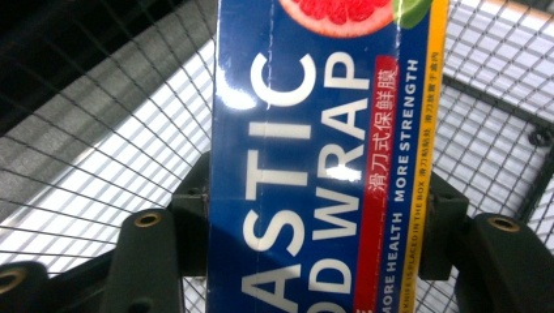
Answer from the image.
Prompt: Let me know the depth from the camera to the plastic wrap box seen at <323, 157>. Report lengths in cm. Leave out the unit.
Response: 6.4

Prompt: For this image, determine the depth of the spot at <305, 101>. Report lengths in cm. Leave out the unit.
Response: 6.2

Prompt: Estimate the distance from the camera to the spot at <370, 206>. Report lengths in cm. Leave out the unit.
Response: 6.6

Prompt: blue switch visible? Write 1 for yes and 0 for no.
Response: 0

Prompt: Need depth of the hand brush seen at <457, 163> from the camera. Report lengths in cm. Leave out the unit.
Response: no hand brush visible

